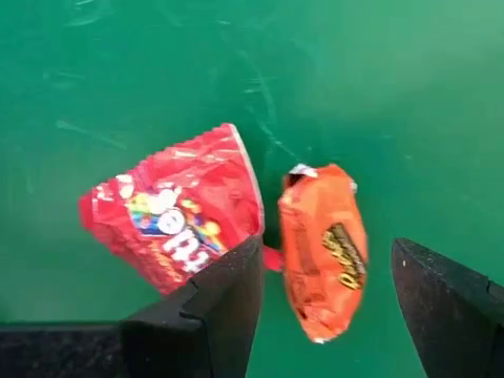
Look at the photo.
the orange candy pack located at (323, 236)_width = 3.4 centimeters
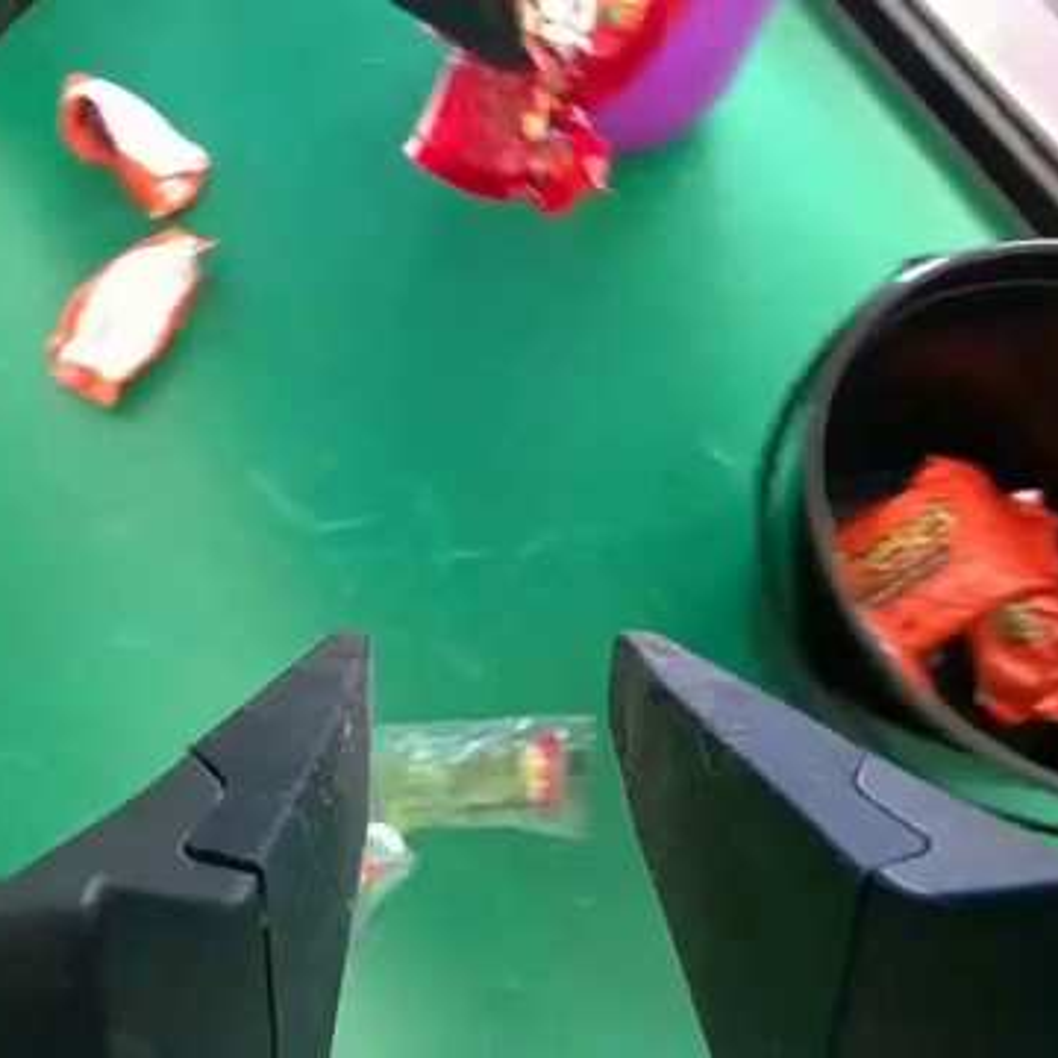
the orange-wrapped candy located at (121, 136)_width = 3.2 centimeters
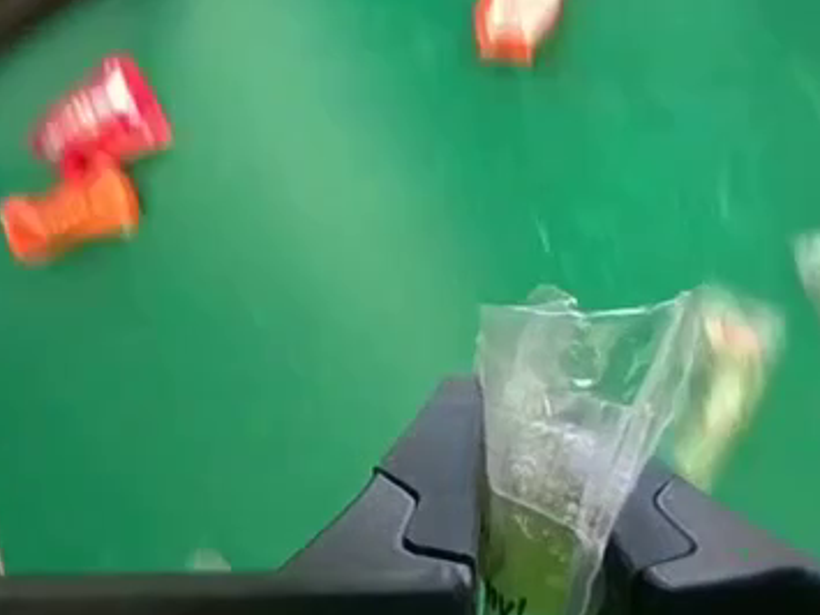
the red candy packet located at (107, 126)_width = 6.8 centimeters
